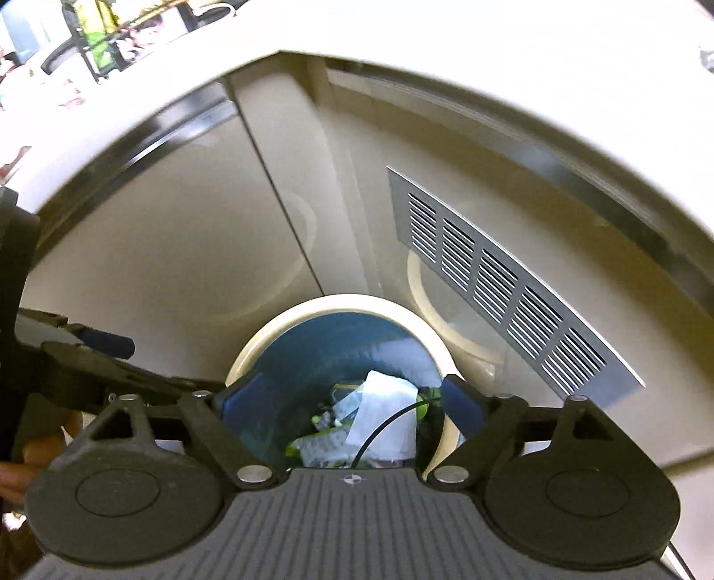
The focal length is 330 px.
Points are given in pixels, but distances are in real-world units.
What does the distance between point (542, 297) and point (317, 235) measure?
11.41 inches

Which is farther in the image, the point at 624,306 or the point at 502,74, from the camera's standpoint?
the point at 624,306

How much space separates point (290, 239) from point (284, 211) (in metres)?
0.041

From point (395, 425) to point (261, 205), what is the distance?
35.8 cm

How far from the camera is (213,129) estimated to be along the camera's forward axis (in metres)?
0.246

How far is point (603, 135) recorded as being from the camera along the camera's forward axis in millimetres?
70

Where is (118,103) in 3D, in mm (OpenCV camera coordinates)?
(-180, -148, 174)

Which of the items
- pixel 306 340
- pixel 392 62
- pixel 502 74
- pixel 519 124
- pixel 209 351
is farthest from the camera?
pixel 306 340

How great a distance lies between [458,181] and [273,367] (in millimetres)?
371

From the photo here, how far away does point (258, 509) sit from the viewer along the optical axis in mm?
46

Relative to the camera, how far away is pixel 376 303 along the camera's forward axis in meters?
0.410

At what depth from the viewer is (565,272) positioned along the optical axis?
0.479ft

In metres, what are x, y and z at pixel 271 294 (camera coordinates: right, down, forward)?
(-0.109, -0.004, 0.424)

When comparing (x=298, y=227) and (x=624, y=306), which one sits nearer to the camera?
(x=624, y=306)

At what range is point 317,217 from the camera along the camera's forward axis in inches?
15.15

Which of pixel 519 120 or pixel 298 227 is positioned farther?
pixel 298 227

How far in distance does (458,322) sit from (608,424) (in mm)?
243

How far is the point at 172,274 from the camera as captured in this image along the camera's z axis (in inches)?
12.45

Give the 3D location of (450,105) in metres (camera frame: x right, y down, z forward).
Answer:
(0.048, -0.096, 0.142)

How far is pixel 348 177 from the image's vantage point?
330mm

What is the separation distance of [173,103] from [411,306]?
34.2 cm

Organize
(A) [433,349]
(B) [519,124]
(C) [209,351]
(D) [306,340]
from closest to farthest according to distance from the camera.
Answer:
(B) [519,124] → (A) [433,349] → (C) [209,351] → (D) [306,340]

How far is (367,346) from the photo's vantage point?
1.683 ft
